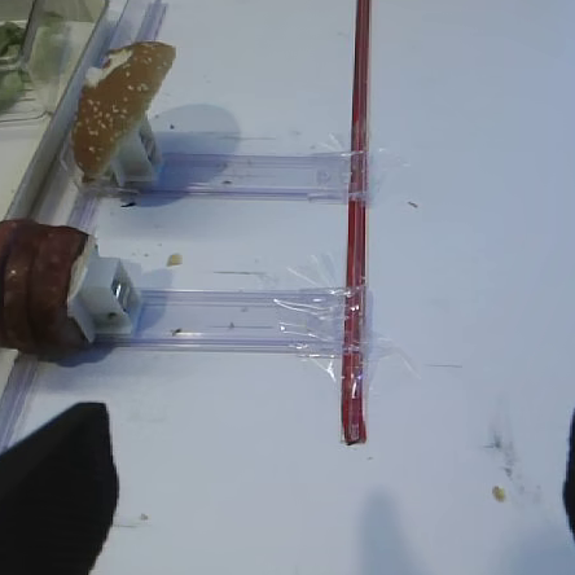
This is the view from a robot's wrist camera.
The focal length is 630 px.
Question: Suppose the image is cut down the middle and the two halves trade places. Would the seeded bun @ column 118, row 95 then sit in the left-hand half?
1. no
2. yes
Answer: 1.

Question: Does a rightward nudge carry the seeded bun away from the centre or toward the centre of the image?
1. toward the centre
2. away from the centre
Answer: 1.

